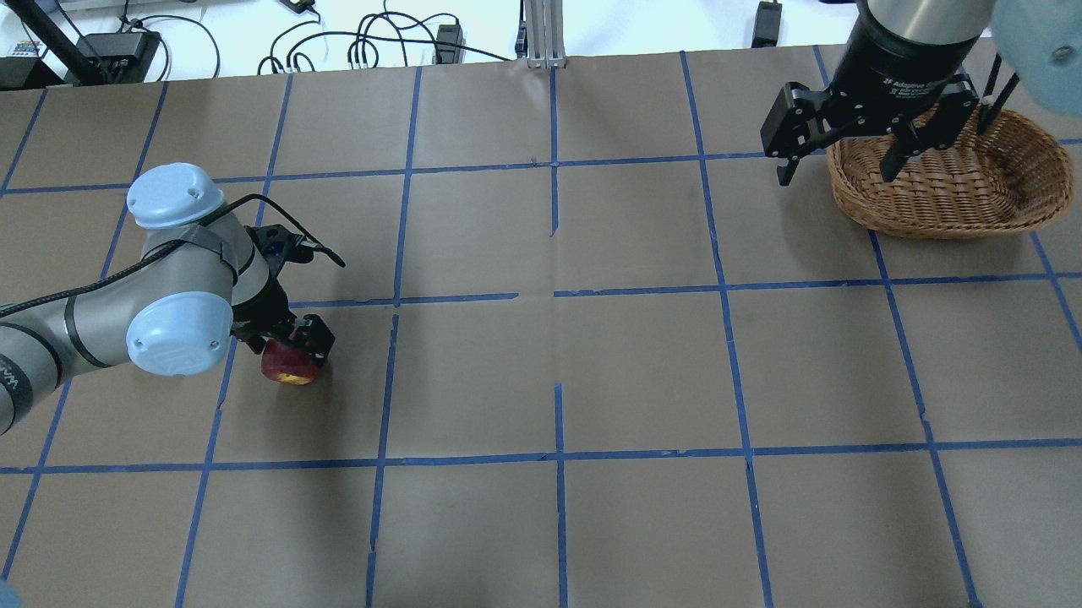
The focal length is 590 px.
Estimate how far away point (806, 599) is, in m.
0.700
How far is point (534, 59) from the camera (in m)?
1.046
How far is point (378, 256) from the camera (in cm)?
93.1
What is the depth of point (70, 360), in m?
0.507
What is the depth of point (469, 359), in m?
0.848
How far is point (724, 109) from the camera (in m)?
1.006
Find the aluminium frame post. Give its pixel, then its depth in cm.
(544, 20), 97.4 cm
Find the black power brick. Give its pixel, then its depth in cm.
(767, 28), 115.4 cm
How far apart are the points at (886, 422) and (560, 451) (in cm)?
43.1
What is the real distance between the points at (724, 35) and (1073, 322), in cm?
76.9
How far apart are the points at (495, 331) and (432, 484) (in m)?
0.229
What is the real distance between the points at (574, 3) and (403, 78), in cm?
42.3
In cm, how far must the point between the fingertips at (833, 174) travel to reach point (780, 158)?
6.4
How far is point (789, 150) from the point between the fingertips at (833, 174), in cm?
7.3
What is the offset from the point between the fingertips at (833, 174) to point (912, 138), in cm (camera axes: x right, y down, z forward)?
3.0, -1.3, -6.8
